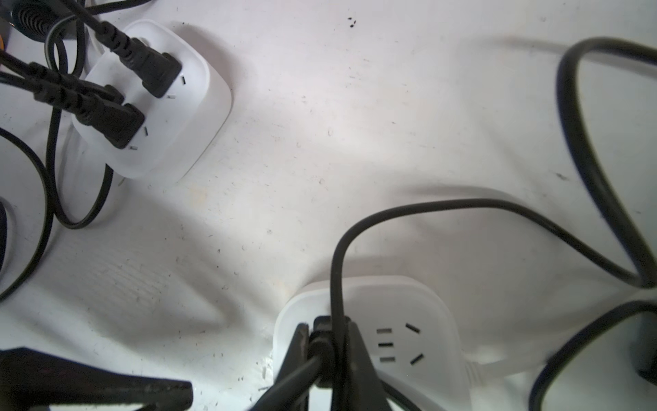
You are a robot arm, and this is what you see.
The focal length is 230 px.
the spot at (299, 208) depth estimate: 0.159 m.
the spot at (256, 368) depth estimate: 0.154 m.
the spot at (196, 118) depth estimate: 0.156 m.
